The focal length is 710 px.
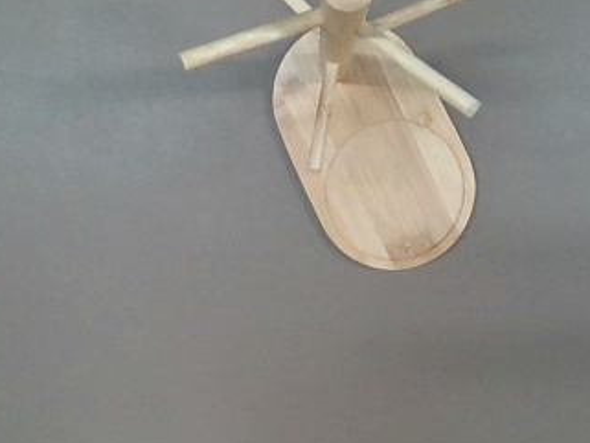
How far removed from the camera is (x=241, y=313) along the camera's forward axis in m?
0.635

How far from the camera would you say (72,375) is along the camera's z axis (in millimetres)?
642

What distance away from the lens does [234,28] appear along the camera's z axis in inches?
24.31

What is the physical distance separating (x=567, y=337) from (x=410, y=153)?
0.219 metres

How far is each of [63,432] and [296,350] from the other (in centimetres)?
23.0

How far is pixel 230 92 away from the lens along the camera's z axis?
0.621m

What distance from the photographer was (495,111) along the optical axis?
2.027 feet

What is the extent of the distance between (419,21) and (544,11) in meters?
0.105

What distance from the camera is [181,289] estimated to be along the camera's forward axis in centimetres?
63.4

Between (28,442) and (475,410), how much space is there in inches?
16.30

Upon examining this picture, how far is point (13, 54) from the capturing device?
62.2cm

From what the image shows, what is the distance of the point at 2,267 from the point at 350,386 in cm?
32.9

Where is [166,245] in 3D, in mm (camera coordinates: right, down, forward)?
(-113, 22, 632)

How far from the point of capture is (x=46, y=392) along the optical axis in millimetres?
644

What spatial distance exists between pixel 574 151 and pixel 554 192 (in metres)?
0.038

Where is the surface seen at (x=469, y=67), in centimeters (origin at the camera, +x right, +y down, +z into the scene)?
(14.8, -13.0, 61.6)

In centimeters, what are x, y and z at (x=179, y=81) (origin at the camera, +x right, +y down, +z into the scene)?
(-9.8, -11.8, 62.1)

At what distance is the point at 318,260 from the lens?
2.069ft
